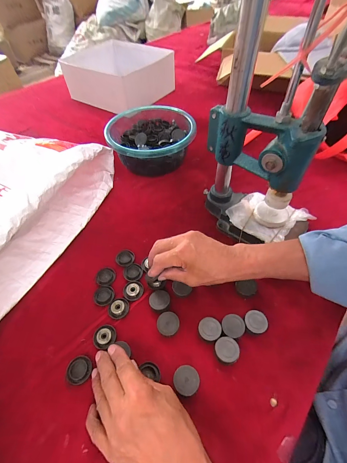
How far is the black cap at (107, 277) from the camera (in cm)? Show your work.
Endpoints: (95, 277), (115, 277)
True span ≈ 3.5 cm
Span in the image = 115 − 95 = 20 px
Focal length ≈ 230 px
Depth = focal length × true span ÷ span in the image = 230 × 3.5 ÷ 20 = 40.2 cm
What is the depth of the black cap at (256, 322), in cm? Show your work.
Endpoints: (255, 310), (255, 334)
True span ≈ 3.6 cm
Span in the image = 334 − 310 = 24 px
Depth = focal length × true span ÷ span in the image = 230 × 3.6 ÷ 24 = 34.5 cm
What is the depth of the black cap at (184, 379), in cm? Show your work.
Endpoints: (186, 364), (186, 397)
True span ≈ 4.2 cm
Span in the image = 397 − 364 = 33 px
Depth = focal length × true span ÷ span in the image = 230 × 4.2 ÷ 33 = 29.3 cm
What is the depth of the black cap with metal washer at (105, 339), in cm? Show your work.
Endpoints: (105, 325), (105, 350)
True span ≈ 3.6 cm
Span in the image = 350 − 325 = 25 px
Depth = focal length × true span ÷ span in the image = 230 × 3.6 ÷ 25 = 33.1 cm
